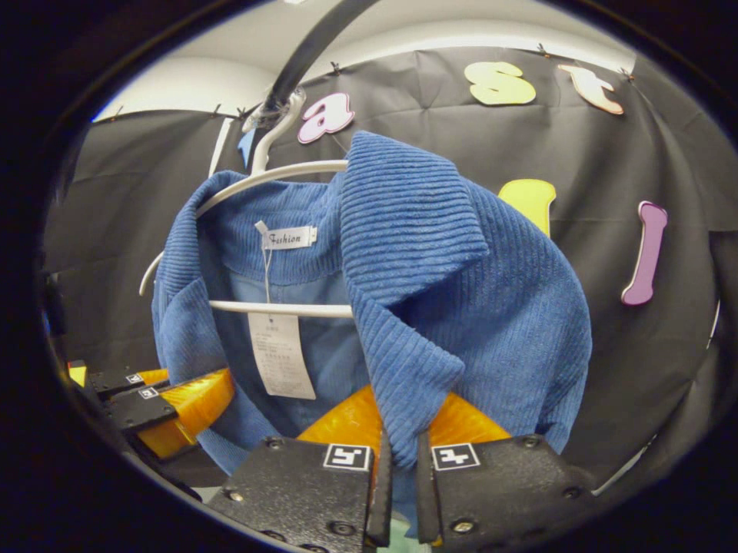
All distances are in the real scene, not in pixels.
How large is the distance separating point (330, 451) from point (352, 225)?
0.327 feet

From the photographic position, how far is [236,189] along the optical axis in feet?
0.482

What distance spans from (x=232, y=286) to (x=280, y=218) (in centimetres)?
7.5

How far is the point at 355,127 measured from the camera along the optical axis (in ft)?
2.002

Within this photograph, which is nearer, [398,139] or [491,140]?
[491,140]

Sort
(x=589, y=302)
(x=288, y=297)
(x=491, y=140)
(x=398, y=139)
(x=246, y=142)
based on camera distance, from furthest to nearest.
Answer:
1. (x=246, y=142)
2. (x=398, y=139)
3. (x=491, y=140)
4. (x=589, y=302)
5. (x=288, y=297)

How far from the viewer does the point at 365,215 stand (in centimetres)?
10.3

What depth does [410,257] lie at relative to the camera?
9.8 cm

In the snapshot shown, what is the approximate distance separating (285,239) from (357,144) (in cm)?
8.7

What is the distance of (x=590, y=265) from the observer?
0.373 metres

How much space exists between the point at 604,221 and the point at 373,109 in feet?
2.351

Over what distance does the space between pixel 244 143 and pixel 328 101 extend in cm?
44.4

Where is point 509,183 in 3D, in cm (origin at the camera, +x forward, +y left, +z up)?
(44.1, -30.0, 23.7)

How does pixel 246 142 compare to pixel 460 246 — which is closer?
pixel 460 246

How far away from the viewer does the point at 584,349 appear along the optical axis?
0.094 m

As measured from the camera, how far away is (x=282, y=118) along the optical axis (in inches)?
5.49

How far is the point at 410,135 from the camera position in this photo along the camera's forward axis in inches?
21.40

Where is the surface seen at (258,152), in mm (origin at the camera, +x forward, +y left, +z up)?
(142, 82, 99)

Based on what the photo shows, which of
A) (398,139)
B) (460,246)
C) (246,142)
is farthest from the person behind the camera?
(246,142)

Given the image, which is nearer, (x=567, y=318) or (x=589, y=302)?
(x=567, y=318)

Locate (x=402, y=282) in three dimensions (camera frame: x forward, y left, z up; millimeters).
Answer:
(97, -13, -3)

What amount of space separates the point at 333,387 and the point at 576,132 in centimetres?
75.9

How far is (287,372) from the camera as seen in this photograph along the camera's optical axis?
6.93 inches
